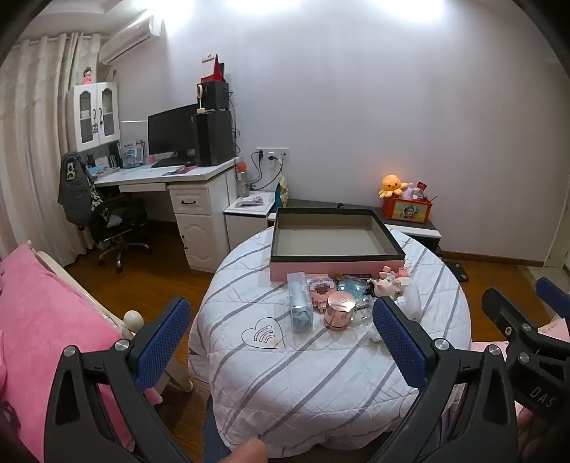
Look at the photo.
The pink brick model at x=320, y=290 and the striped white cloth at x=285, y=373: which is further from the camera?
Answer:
pink brick model
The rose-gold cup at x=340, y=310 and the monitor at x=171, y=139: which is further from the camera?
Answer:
monitor
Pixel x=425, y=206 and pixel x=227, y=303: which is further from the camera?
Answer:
pixel x=425, y=206
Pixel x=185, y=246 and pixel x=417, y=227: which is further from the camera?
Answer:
pixel x=185, y=246
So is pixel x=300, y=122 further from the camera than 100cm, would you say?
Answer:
yes
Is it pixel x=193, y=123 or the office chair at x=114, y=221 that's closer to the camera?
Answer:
pixel x=193, y=123
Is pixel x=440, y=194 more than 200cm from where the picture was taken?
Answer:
no
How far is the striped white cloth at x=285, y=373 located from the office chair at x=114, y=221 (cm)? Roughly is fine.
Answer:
178
